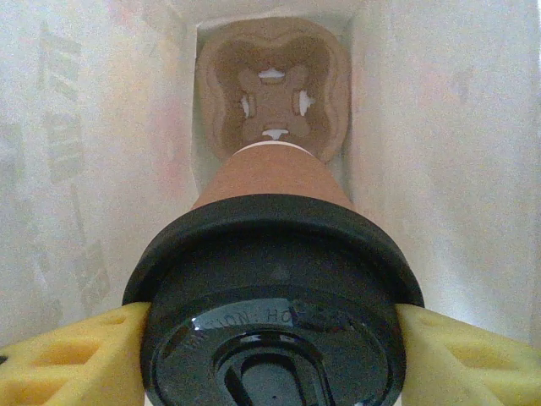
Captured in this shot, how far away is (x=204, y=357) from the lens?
76 mm

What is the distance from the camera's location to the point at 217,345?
0.241 feet

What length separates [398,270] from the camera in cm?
8.4

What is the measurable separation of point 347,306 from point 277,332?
16 mm

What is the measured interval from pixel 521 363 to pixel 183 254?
0.075m

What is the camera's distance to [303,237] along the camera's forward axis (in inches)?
3.08

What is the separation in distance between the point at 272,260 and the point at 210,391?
39 mm

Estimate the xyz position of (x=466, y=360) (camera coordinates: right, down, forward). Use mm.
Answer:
(42, 34, 70)

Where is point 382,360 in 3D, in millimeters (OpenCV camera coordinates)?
(26, 37, 77)

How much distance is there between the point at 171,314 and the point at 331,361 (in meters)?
0.038

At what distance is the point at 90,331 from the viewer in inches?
2.93

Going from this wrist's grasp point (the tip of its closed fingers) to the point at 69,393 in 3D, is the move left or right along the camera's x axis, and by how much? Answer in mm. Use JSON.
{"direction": "left", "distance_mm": 35}

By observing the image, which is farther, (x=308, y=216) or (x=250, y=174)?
(x=250, y=174)

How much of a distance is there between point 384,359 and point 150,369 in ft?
0.178

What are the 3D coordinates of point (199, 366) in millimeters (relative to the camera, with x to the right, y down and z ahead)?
(-16, 38, 77)

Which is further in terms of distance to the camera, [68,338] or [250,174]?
[250,174]

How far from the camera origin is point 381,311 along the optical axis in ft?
0.242

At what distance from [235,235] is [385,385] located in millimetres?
53

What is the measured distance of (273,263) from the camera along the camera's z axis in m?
0.071

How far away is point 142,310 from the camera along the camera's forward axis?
8.6cm

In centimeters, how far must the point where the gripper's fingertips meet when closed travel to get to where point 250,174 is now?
5.0

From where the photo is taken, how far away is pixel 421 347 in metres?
0.075

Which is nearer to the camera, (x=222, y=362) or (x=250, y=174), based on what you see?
(x=222, y=362)

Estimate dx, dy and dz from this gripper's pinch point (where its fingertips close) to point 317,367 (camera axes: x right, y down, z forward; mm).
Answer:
(10, 5, -17)

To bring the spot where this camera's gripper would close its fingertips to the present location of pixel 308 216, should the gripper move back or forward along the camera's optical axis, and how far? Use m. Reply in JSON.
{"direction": "back", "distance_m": 0.018}
